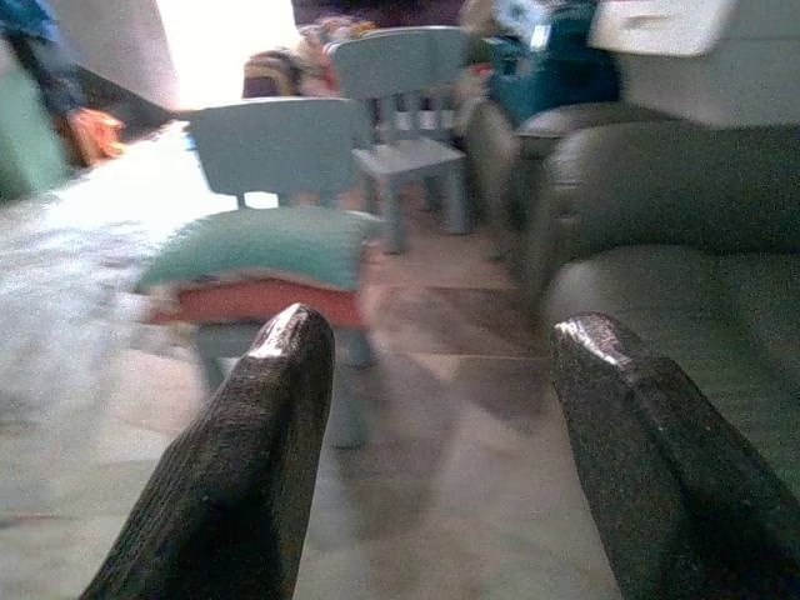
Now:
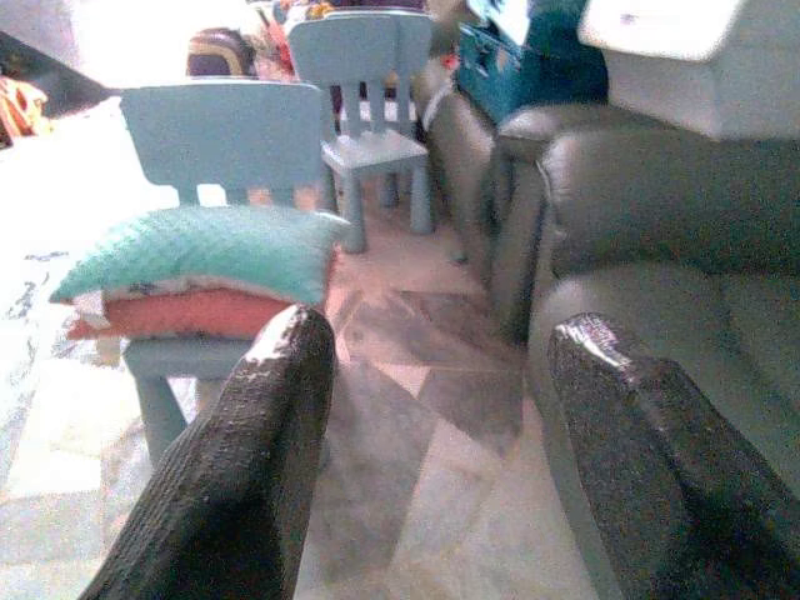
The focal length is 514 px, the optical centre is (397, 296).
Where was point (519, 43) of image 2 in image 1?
[537, 49]
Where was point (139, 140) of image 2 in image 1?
[200, 155]
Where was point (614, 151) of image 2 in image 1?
[618, 146]
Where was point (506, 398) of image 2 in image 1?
[533, 383]
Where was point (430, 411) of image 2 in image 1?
[460, 396]
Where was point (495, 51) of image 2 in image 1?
[517, 59]
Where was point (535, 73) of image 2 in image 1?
[553, 76]
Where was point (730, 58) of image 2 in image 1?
[721, 51]
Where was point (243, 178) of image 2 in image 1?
[290, 184]
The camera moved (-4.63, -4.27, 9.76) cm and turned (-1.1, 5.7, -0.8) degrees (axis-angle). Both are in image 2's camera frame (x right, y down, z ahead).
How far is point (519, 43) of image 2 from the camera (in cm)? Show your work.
Match in image 1: (537, 49)
Lens distortion: small
Without the rotation = (537, 49) rotated by (1.1, -5.7, 0.8) degrees = (488, 44)
Disparity in x = 488 - 519 = -31 px
Pixels from centre = 488 - 397 = 91 px
Depth = (focal length * move right - pixels from centre * move ahead) / disparity = (514 * (-4.63) - 91 * 9.76) / (-31) = (-2379.82 - 888.16) / (-31) = -3267.98 / (-31) = 105.4 cm
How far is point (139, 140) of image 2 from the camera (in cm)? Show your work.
Match in image 1: (200, 155)
Lens distortion: small
Without the rotation = (200, 155) rotated by (1.1, -5.7, 0.8) degrees = (140, 134)
Disparity in y = 134 - 140 = -6 px, too small to triangulate
Estimated depth ~ 94.5 cm
